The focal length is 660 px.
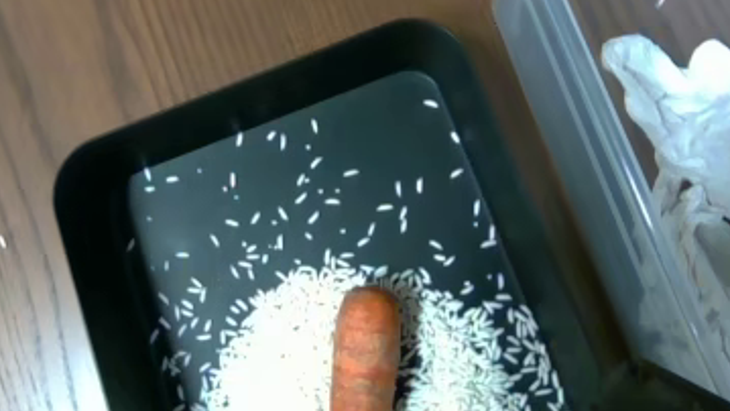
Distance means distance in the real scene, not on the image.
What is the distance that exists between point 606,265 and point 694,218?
0.04m

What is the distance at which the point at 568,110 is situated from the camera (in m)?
0.24

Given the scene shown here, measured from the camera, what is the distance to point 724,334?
0.840 ft

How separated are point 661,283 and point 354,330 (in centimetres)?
11.4

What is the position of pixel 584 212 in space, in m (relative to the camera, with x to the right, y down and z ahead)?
(0.090, 0.002, 0.289)

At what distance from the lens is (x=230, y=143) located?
0.31m

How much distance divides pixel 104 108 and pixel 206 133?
0.200 feet

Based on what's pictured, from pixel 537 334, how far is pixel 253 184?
0.14 m

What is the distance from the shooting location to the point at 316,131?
12.17 inches

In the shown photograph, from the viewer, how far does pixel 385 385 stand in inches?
10.81

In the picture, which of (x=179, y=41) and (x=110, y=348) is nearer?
(x=110, y=348)

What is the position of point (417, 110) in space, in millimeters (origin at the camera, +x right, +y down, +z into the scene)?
(23, -44, 309)

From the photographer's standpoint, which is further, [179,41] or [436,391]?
[179,41]

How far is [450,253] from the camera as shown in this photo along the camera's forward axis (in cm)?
30.2

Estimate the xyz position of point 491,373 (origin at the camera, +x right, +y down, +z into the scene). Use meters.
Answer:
(0.053, 0.071, 0.296)

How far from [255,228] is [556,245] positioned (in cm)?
13.5

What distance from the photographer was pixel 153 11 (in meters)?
0.32

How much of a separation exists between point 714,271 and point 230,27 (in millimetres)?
232

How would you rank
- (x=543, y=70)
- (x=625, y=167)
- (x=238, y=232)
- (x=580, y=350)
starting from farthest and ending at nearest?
1. (x=238, y=232)
2. (x=580, y=350)
3. (x=543, y=70)
4. (x=625, y=167)

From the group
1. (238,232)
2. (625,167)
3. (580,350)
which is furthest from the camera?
(238,232)

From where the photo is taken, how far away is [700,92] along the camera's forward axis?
286mm

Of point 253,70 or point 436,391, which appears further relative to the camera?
point 253,70

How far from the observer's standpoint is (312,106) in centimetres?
31.0
